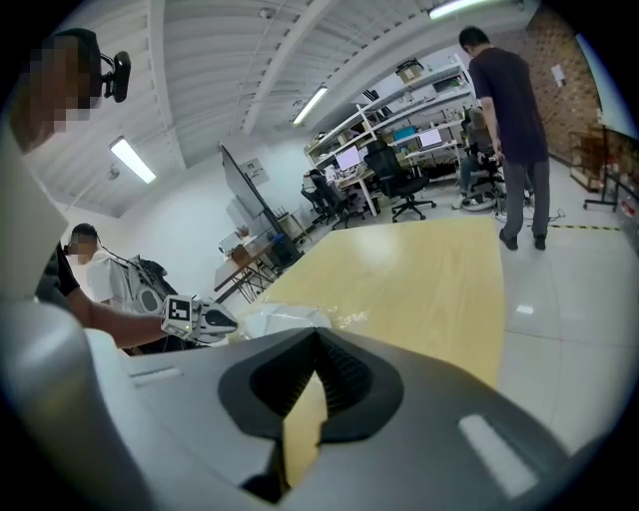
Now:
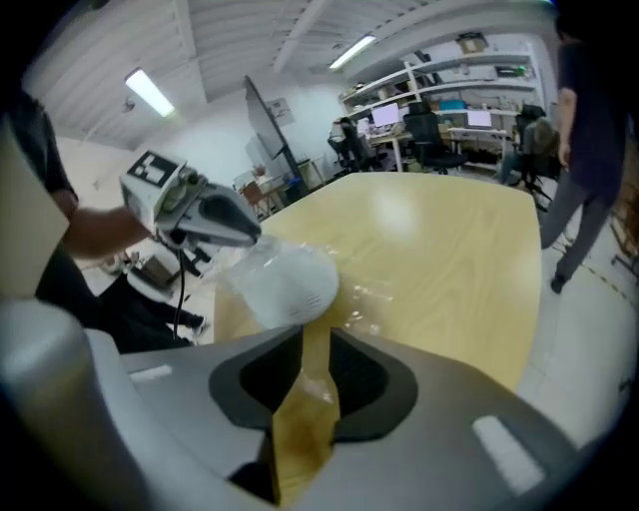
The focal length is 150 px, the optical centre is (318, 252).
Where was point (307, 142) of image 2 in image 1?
[282, 195]
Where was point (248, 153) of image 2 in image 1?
[229, 215]
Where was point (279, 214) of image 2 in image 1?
[275, 282]
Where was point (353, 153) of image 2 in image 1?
[327, 200]
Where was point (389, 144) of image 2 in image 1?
[357, 184]
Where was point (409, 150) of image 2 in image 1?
[375, 184]
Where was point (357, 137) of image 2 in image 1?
[327, 185]
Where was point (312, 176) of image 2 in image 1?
[292, 227]
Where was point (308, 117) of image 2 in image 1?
[279, 173]
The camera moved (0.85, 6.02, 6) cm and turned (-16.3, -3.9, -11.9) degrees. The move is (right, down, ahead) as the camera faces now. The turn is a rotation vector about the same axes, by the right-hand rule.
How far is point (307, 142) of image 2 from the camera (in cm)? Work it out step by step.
Match in image 1: (282, 195)
Lens distortion: too large to triangulate
Estimated depth ≈ 276.0 cm
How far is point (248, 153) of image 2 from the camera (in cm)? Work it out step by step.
Match in image 1: (229, 215)
Lens distortion: too large to triangulate
Estimated depth ≈ 237.9 cm
